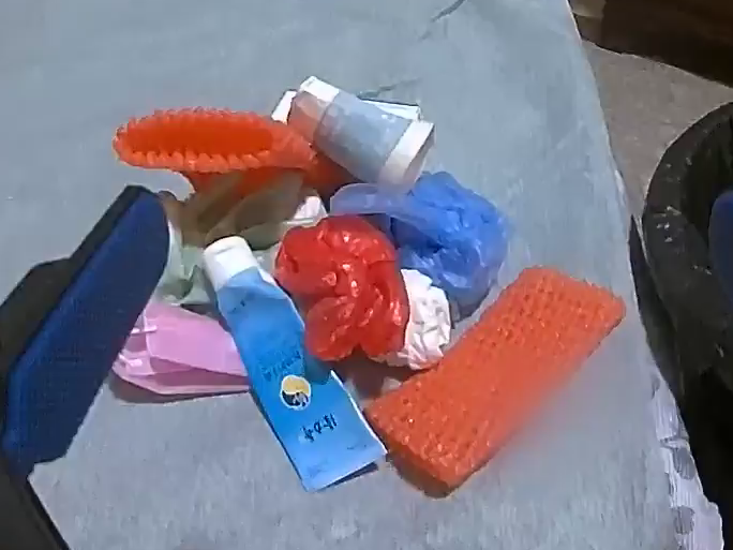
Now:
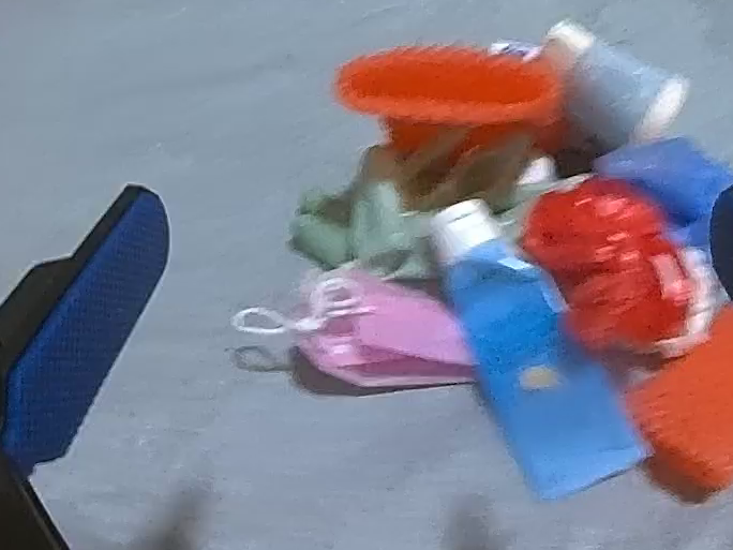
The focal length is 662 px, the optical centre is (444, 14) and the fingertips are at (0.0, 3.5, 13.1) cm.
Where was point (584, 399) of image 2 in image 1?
[331, 404]
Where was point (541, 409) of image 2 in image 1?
[299, 412]
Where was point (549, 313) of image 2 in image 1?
[298, 330]
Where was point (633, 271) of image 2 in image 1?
[358, 294]
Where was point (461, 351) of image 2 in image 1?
[237, 363]
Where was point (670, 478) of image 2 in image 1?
[413, 473]
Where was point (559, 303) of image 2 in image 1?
[302, 322]
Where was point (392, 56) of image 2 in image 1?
[155, 117]
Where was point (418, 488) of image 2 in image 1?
[206, 477]
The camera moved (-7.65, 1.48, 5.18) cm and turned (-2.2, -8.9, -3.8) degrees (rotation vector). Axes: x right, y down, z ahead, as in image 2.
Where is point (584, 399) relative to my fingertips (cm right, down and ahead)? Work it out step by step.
Same point in image 1: (331, 404)
Lens distortion: too large to triangulate
Depth by eye ≈ 22.4 cm
Right of the camera ≈ 5.5 cm
Down from the camera ≈ 15.1 cm
Offset = (right, down, depth) − fingertips = (5.5, 15.1, 22.4) − (0.0, 3.5, 13.1) = (5.5, 11.6, 9.3) cm
Between the fingers? no
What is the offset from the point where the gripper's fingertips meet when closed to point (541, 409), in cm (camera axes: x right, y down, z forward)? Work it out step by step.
Same point in image 1: (299, 412)
Lens distortion: too large to triangulate
Depth by eye ≈ 22.8 cm
Right of the camera ≈ 3.9 cm
Down from the camera ≈ 15.7 cm
Offset = (right, down, depth) − fingertips = (3.9, 15.7, 22.8) − (0.0, 3.5, 13.1) = (3.9, 12.2, 9.7) cm
Between the fingers? no
